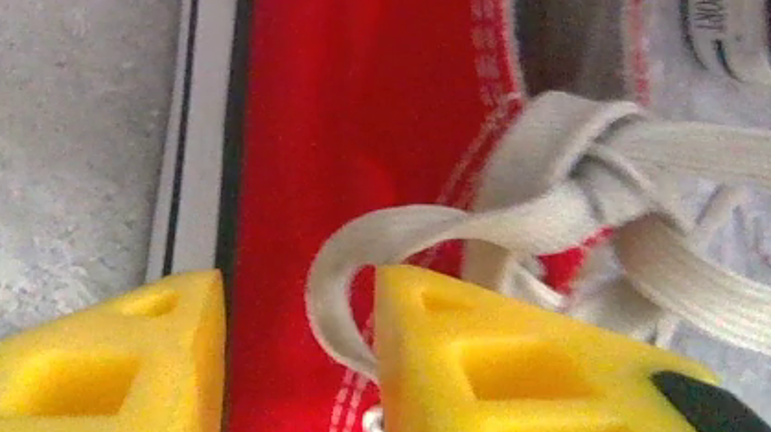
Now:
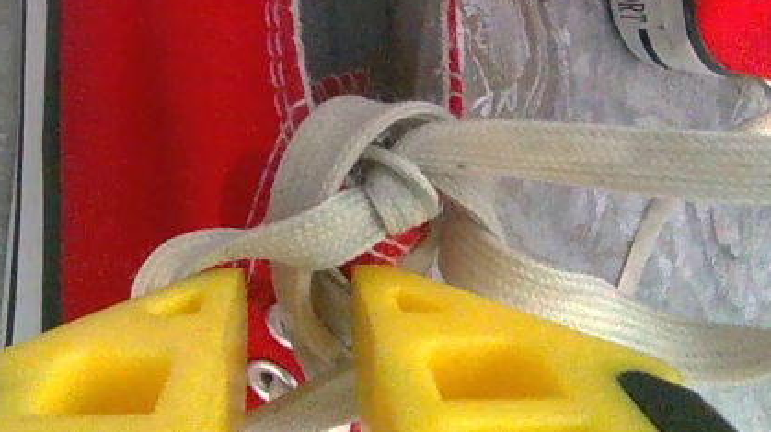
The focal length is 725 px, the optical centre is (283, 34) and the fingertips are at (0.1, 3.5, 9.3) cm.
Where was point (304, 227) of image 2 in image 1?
[532, 214]
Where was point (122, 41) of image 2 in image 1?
[313, 28]
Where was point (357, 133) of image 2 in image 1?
[578, 127]
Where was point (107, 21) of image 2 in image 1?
[302, 7]
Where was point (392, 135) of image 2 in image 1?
[606, 131]
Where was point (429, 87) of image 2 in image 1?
[610, 91]
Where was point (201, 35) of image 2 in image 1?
[409, 28]
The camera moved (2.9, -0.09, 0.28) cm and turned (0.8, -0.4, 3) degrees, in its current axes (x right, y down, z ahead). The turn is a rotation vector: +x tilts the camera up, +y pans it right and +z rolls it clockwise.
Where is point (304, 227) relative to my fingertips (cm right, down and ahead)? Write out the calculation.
Match in image 1: (532, 214)
Lens distortion: small
Without the rotation = (532, 214) rotated by (-0.8, 0.4, -3) degrees = (548, 212)
Disparity in x = 548 - 304 = 244 px
Pixels from centre = 548 - 283 = 265 px
Depth = (focal length * move right - pixels from centre * move ahead) / disparity = (725 * 2.9 - 265 * 0.28) / 244 = (2102.5 - 74.2) / 244 = 2028.3 / 244 = 8.3 cm
Right of the camera = (x - centre x) * depth / focal length = (304 - 283) * 8.3 / 725 = 0.2 cm
Down from the camera = (y - centre y) * depth / focal length = (227 - 34) * 8.3 / 725 = 2.2 cm
From the fingertips = (right, down, depth) - fingertips = (0.2, 2.2, 8.3) - (0.1, 3.5, 9.3) = (0.1, -1.3, -1.0) cm
Would closing now pinch that exact spot? maybe
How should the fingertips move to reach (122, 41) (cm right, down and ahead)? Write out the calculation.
Match in image 1: (313, 28)
Lens distortion: small
Without the rotation = (313, 28) rotated by (-0.8, 0.4, -3) degrees = (318, 36)
Disparity in x = 318 - 122 = 196 px
Pixels from centre = 318 - 283 = 35 px
Depth = (focal length * move right - pixels from centre * move ahead) / disparity = (725 * 2.9 - 35 * 0.28) / 196 = (2102.5 - 9.8) / 196 = 2092.7 / 196 = 10.7 cm
Right of the camera = (x - centre x) * depth / focal length = (122 - 283) * 10.7 / 725 = -2.4 cm
Down from the camera = (y - centre y) * depth / focal length = (41 - 34) * 10.7 / 725 = 0.1 cm
From the fingertips = (right, down, depth) - fingertips = (-2.4, 0.1, 10.7) - (0.1, 3.5, 9.3) = (-2.5, -3.4, 1.4) cm
Would closing now pinch that exact spot? no
